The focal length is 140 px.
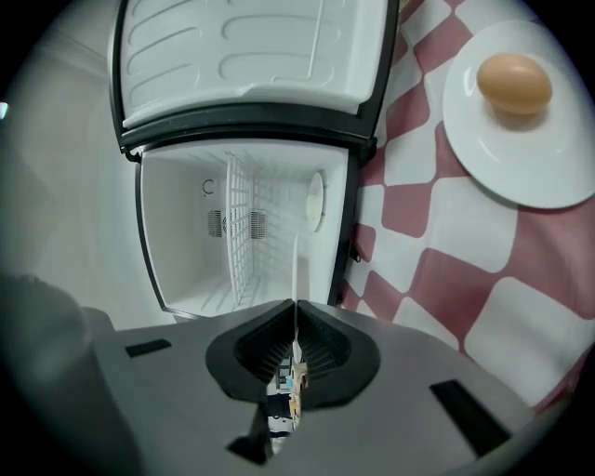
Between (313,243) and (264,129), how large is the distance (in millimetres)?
305

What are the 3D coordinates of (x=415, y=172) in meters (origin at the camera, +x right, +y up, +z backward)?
(0.145, 0.078, -0.137)

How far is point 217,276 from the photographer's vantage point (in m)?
0.44

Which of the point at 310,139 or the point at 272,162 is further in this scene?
the point at 272,162

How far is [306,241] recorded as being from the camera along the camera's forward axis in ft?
1.56

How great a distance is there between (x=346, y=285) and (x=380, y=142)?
0.30 metres

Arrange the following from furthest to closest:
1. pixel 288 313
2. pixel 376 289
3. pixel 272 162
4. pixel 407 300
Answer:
pixel 272 162
pixel 376 289
pixel 407 300
pixel 288 313

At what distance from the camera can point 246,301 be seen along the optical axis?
0.35 m

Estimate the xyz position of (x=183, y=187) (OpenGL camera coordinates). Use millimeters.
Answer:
(-321, 134, -321)

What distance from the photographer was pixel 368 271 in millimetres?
233

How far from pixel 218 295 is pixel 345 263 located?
13.76 inches

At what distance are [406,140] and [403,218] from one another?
109mm

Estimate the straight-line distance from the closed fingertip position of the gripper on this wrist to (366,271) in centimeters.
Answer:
18.8

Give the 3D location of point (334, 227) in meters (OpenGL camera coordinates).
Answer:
(0.071, 0.015, -0.272)

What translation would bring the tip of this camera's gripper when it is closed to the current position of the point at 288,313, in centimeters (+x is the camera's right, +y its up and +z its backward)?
(0.0, -0.2, 1.5)

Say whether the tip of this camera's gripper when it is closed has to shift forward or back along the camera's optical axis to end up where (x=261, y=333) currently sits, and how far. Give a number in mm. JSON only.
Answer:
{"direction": "back", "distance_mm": 43}

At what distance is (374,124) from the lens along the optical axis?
0.524 ft

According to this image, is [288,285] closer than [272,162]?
No

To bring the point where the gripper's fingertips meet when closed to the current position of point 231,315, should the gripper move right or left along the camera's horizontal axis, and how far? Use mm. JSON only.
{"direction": "left", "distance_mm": 33}

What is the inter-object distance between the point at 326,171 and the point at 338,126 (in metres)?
0.14

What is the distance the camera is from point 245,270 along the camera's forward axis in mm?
419

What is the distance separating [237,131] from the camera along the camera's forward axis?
17.6cm

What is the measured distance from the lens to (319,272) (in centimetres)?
34.0

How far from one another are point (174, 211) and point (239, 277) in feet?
0.82

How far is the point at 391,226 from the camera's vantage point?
184 millimetres

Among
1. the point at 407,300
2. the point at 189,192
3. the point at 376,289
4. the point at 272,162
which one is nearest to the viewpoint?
the point at 407,300
